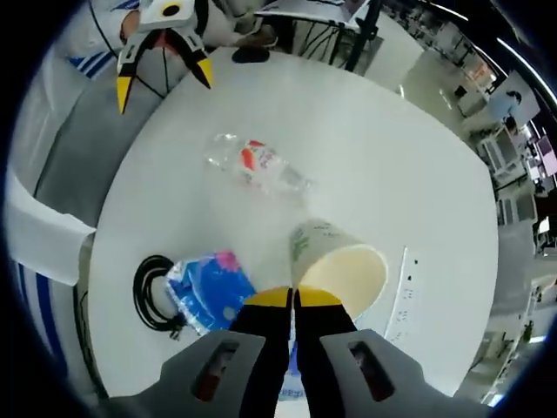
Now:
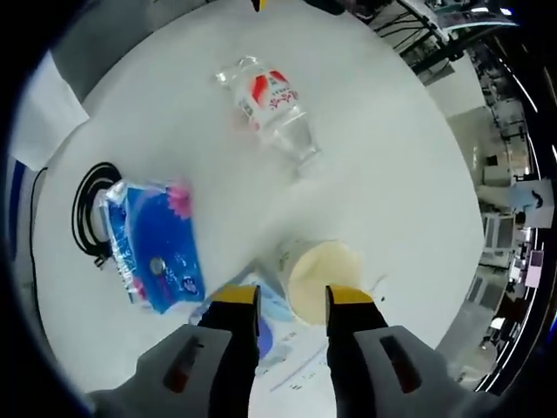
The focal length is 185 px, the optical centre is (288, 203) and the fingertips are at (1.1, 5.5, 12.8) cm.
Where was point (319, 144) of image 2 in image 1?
[307, 175]
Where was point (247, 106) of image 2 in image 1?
[247, 175]
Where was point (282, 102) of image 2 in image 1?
[268, 161]
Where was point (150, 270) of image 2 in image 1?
[225, 318]
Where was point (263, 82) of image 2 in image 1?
[248, 153]
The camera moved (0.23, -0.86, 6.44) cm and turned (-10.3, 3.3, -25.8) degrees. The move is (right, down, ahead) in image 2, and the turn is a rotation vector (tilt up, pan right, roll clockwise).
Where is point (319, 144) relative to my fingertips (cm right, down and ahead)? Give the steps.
Same point in image 1: (307, 175)
Lens distortion: small
With the camera's turn undone = (307, 175) rotated by (10.3, -3.3, 25.8) degrees = (315, 150)
Parallax in y = 150 − 144 = 6 px, too small to triangulate
Depth ≈ 21.9 cm
Right of the camera ≈ 3.9 cm
Down from the camera ≈ -7.4 cm
From the fingertips = (right, down, depth) − fingertips = (3.9, -7.4, 21.9) − (1.1, 5.5, 12.8) = (2.8, -12.9, 9.1) cm
Between the fingers? no
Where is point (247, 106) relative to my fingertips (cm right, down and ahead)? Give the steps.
Same point in image 1: (247, 175)
Lens distortion: too large to triangulate
Depth ≈ 15.6 cm
Right of the camera ≈ -3.9 cm
Down from the camera ≈ -9.2 cm
From the fingertips = (right, down, depth) − fingertips = (-3.9, -9.2, 15.6) − (1.1, 5.5, 12.8) = (-5.0, -14.7, 2.8) cm
Between the fingers? no
